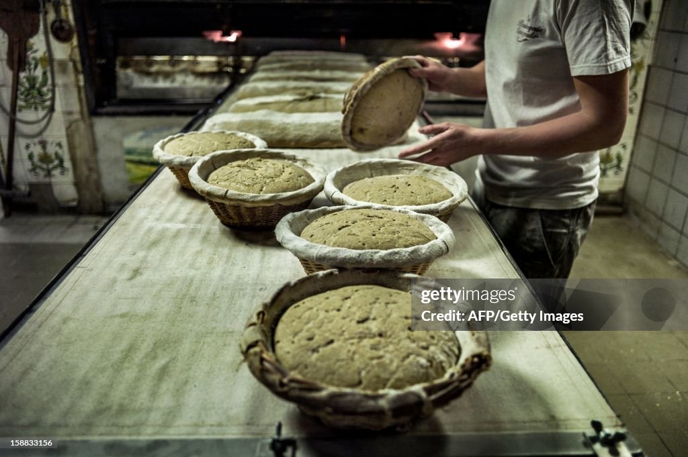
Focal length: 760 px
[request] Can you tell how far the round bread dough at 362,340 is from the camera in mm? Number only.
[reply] 833
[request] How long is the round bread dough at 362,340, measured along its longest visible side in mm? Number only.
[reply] 202
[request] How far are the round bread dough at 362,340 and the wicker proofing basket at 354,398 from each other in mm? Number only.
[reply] 91
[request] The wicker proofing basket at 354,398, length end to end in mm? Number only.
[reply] 237
